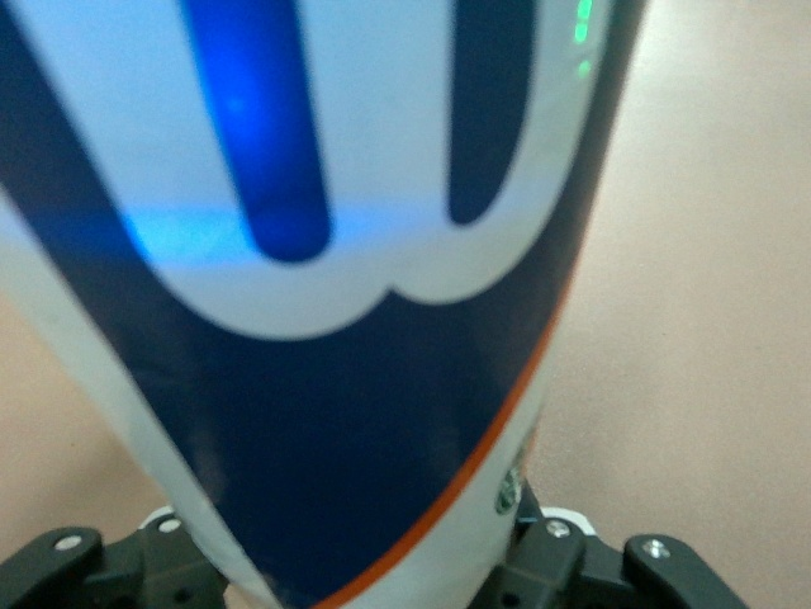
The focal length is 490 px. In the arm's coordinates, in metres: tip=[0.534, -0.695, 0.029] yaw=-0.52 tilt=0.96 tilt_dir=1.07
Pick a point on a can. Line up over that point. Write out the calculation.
Can: pixel (354, 317)
Where the gripper would land: (386, 536)
Gap right in the image ≈ 0.009 m, after correcting for the viewing angle (in raw pixels, the point is left of the landing spot)
Gap up in the image ≈ -0.044 m, after correcting for the viewing angle (in raw pixels, the point is above the landing spot)
Image right, in the arm's axes = (cos(yaw), sin(yaw)) = (cos(-0.52), sin(-0.52)) = (0.868, -0.497)
Image up, in the arm's axes = (-sin(yaw), cos(yaw)) = (0.497, 0.868)
Move = gap right × image right + gap up × image up = 0.009 × (0.868, -0.497) + (-0.044) × (0.497, 0.868) = (-0.014, -0.043) m
Goal = tip + move = (0.534, -0.695) + (-0.014, -0.043) = (0.520, -0.738) m
Length of the move = √((-0.014)² + (-0.043)²) = 0.045 m
Lined up to begin with (within 0.02 m)? 0.045 ≥ 0.02, so no
